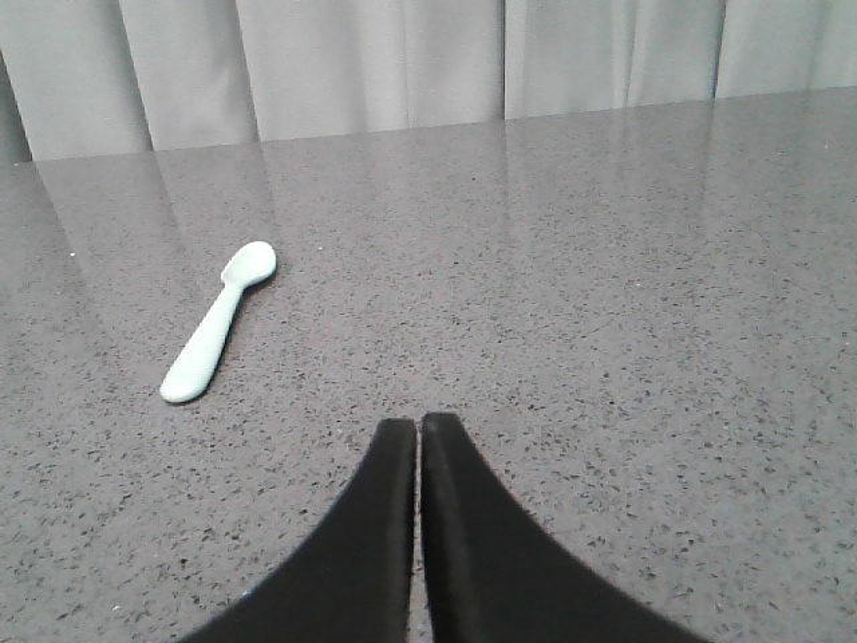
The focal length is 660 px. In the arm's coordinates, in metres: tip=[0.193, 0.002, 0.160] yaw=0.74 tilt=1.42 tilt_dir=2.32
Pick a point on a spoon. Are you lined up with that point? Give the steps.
Spoon: pixel (218, 323)
Spot straight below the gripper: below the image
Gap right in the image ≈ -0.107 m
Gap up in the image ≈ 0.214 m
Image right, in the arm's axes = (cos(yaw), sin(yaw)) = (cos(0.74), sin(0.74)) = (0.738, 0.674)
Image up, in the arm's axes = (-sin(yaw), cos(yaw)) = (-0.674, 0.738)
Move = gap right · image right + gap up · image up = -0.107 · (0.738, 0.674) + 0.214 · (-0.674, 0.738) = (-0.223, 0.086) m
New position = tip + move = (0.193, 0.002) + (-0.223, 0.086) = (-0.030, 0.088) m
Distance to move = √((-0.223)² + 0.086²) = 0.239 m
Lined up (within 0.02 m)? 0.239 ≥ 0.02, so no
